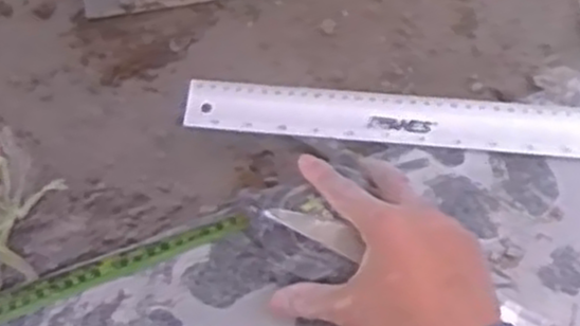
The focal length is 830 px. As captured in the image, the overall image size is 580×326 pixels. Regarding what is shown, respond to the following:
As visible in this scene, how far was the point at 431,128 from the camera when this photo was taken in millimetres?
598

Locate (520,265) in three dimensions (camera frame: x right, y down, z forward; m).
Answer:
(0.155, 0.069, 0.563)

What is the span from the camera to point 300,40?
2.464 ft

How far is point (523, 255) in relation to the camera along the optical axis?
0.57 m

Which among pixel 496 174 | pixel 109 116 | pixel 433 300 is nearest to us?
pixel 433 300

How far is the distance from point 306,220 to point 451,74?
0.989 ft

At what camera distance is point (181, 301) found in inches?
22.09

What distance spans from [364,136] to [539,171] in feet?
0.41

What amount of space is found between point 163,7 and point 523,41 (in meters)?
0.33

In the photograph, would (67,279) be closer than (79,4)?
Yes

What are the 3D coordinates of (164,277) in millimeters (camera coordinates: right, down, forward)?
(-86, 79, 565)

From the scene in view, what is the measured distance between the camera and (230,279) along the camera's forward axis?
0.56m

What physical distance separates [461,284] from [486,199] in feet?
0.41

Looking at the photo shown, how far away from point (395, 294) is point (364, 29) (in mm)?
352

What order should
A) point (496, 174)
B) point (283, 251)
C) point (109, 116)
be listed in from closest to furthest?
point (283, 251)
point (496, 174)
point (109, 116)

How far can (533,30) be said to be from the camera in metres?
0.76

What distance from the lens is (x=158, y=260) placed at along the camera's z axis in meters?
0.57

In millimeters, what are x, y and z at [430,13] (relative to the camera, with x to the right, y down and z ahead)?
(128, -137, 762)

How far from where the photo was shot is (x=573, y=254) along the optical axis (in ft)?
1.86

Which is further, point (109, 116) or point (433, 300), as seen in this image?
point (109, 116)

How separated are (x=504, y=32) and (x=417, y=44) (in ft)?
0.27

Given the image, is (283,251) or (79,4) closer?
(283,251)

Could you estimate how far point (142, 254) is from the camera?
0.57 metres
